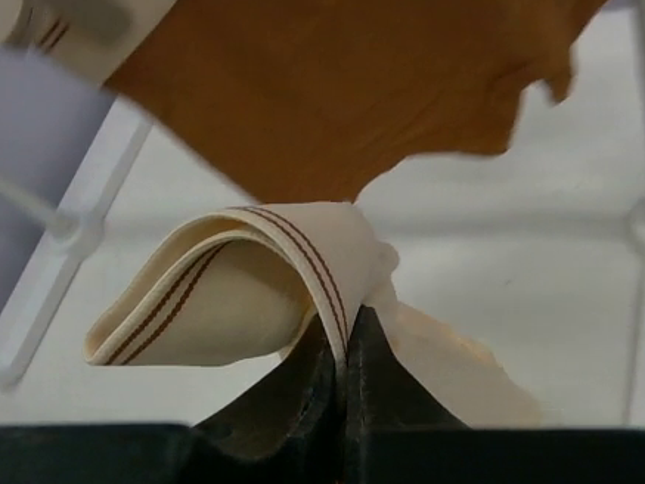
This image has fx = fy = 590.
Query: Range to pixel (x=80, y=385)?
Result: ~60.7 cm
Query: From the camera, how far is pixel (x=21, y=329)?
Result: ~66.5 cm
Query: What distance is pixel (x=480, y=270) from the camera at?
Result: ~46.3 cm
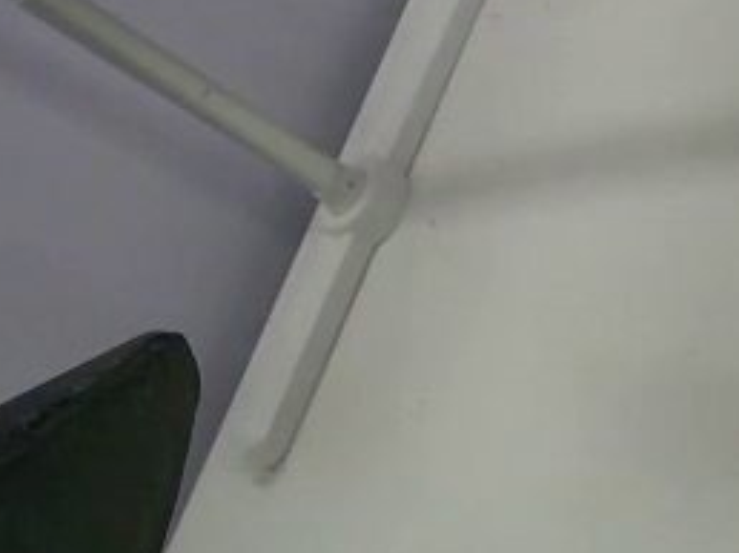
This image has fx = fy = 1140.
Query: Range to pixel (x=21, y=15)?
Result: ~76.0 cm
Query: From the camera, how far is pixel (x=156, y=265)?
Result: ~81.0 cm
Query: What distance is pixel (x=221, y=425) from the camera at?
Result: ~82.7 cm
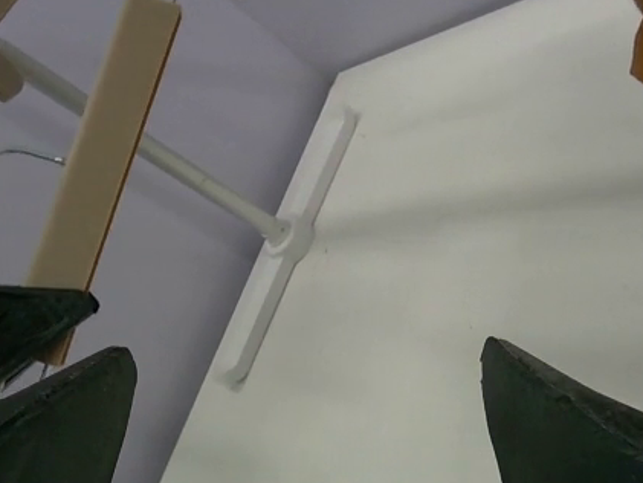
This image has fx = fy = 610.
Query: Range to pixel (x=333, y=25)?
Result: ~80.2 cm
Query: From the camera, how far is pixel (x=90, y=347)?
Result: ~71.2 cm
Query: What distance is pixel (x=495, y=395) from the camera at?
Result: ~13.6 cm
